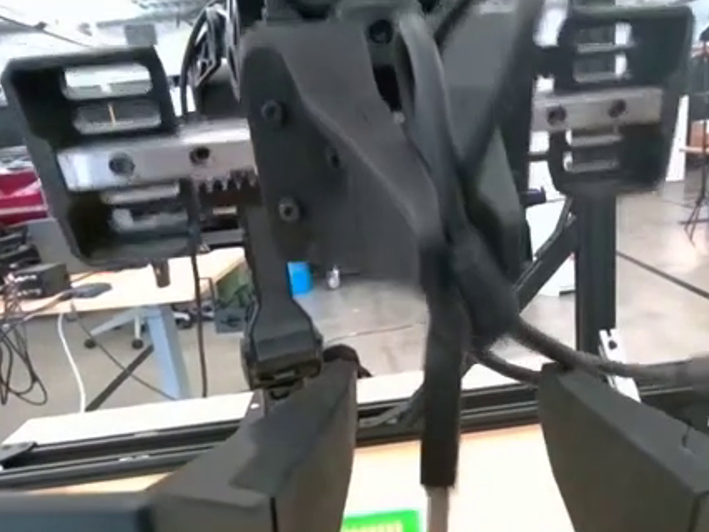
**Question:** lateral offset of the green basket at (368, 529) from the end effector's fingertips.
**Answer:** Left: 3.8 cm

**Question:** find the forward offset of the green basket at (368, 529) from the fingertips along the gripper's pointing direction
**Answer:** About 23.2 cm

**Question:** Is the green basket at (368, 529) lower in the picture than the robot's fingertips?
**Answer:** Yes

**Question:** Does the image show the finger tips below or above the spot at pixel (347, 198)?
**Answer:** Below

